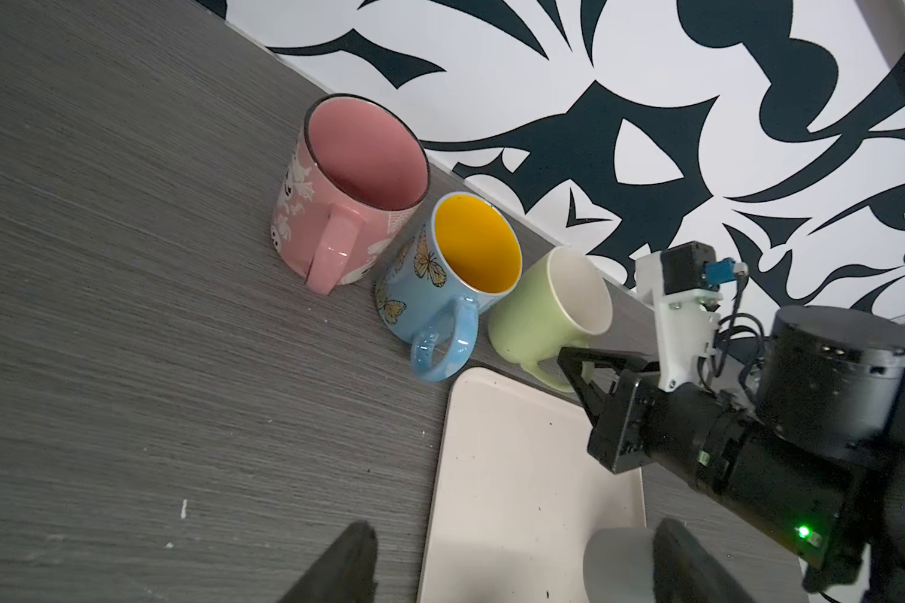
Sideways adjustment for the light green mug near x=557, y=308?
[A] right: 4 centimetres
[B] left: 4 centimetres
[A] right: 4 centimetres
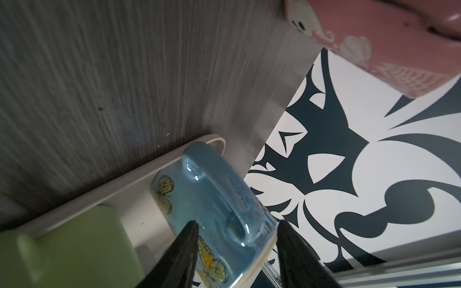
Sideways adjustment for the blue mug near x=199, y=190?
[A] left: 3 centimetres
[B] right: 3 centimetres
[A] left: 3 centimetres
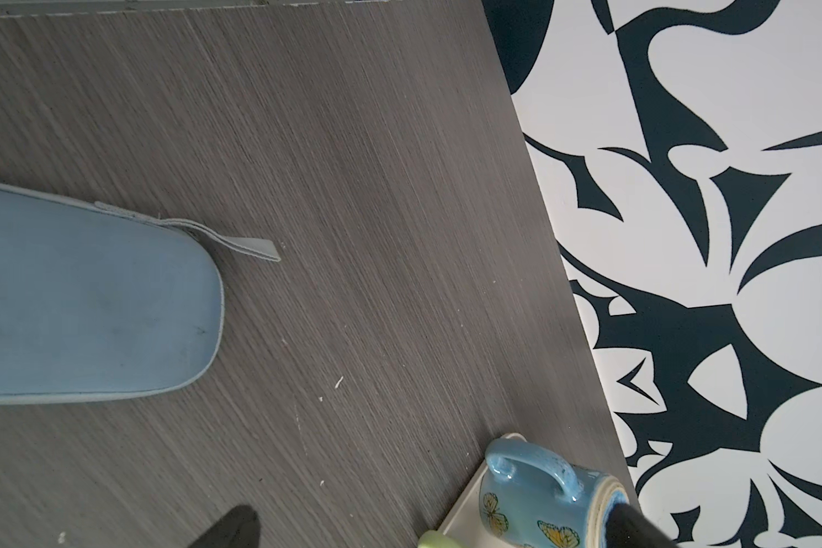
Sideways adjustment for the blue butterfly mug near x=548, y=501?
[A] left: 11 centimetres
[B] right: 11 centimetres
[B] right: 11 centimetres
